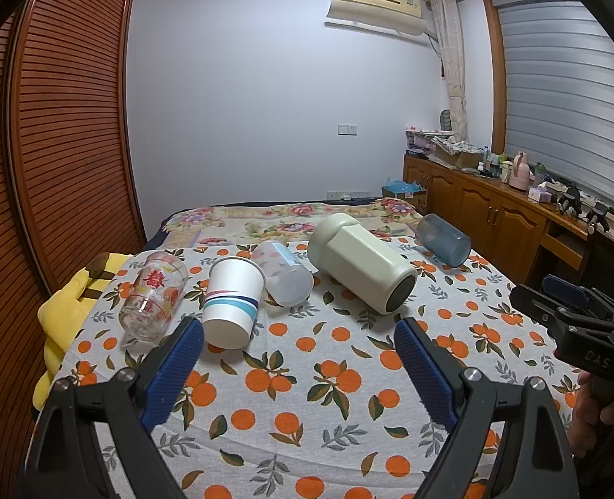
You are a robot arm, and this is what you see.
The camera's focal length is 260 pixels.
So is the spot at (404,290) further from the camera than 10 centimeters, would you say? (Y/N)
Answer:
Y.
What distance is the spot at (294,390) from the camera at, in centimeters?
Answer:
21.0 centimeters.
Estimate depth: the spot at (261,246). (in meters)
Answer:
0.345 meters.
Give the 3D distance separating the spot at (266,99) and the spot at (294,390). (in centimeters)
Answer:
211.1 centimeters.
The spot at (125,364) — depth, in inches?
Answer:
8.2 inches.
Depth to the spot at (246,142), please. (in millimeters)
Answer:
1963 millimeters.
